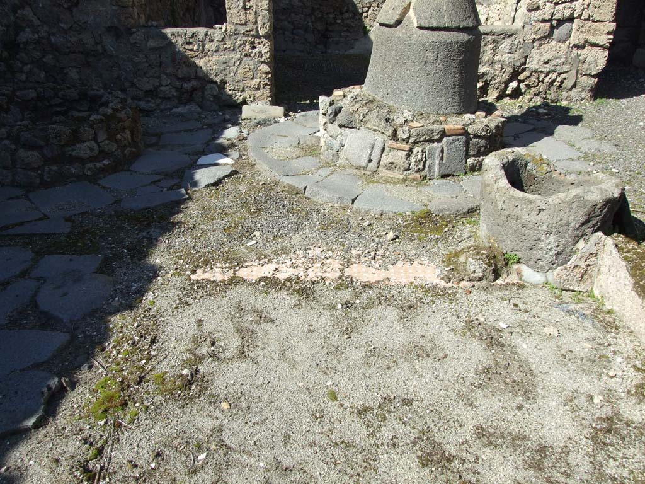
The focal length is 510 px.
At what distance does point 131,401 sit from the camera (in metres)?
2.52

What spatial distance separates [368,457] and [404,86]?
11.9ft

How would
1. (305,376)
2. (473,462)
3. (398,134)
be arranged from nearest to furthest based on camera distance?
(473,462) < (305,376) < (398,134)

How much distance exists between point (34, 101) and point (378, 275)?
14.7 feet

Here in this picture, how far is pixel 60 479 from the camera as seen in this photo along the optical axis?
6.98 ft

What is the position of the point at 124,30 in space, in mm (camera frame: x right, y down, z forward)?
(-2536, -2706, 6590)

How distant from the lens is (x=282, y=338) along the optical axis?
2.93m

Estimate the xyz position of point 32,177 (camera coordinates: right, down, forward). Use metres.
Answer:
(-2.73, -0.61, 4.84)

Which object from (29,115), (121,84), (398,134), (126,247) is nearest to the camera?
(126,247)

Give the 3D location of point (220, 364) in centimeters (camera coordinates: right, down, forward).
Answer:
(-55, 66, 275)

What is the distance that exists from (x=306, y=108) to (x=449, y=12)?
9.57ft

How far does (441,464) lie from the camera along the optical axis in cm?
218

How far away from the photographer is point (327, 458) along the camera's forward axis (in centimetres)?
222

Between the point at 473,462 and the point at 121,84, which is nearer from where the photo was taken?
the point at 473,462

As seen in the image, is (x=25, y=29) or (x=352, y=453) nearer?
(x=352, y=453)

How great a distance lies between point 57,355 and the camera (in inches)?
110

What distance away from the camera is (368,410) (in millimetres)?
2457

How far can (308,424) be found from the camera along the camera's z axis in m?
2.39

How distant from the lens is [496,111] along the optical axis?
207 inches

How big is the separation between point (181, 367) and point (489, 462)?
1.58m

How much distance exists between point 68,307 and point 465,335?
2.39 metres

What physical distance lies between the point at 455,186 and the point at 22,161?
402 centimetres

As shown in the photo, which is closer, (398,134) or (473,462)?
(473,462)
